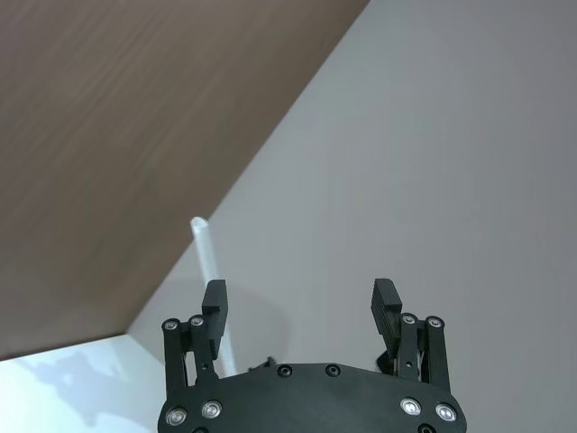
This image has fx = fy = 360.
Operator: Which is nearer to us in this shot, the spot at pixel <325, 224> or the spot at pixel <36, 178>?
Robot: the spot at pixel <36, 178>
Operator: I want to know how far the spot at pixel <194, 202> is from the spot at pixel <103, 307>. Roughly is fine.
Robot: about 25cm
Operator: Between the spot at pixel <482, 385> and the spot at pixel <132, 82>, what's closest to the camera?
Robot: the spot at pixel <132, 82>
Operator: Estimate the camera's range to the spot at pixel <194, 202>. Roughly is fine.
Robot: about 71cm
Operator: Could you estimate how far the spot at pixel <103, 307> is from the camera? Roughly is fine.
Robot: about 65cm
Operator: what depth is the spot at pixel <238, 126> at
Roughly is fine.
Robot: about 68cm
